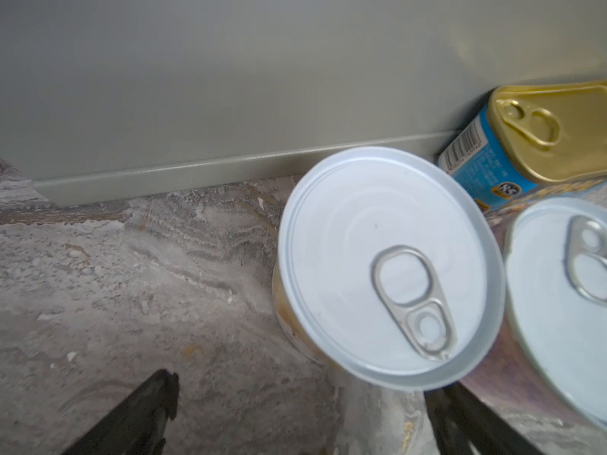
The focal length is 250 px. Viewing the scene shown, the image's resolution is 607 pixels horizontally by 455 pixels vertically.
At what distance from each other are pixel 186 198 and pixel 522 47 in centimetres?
17.8

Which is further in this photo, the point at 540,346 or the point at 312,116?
the point at 312,116

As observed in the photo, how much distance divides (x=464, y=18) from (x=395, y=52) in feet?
0.083

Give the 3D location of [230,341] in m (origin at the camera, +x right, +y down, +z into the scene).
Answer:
(-0.036, 0.052, 0.122)

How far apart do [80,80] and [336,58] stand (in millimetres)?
88

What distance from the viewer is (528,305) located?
3.39 inches

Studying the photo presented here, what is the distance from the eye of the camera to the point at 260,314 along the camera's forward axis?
128mm

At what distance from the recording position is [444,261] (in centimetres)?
8.8

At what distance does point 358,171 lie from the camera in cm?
9.3

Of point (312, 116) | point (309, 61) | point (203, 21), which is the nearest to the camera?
point (203, 21)

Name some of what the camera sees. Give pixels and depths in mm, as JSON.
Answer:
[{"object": "yellow-labelled can", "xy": [389, 264], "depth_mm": 84}, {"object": "pink-labelled can", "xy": [590, 307], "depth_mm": 90}]

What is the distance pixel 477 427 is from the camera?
0.221 ft

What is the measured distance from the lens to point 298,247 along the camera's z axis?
0.264 feet

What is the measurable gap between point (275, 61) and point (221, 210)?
7.9 cm

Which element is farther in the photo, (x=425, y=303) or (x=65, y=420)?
(x=65, y=420)

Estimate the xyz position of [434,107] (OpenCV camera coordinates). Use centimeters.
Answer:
(6.9, -5.9, 14.0)

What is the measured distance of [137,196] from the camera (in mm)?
140

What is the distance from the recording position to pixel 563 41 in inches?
4.83
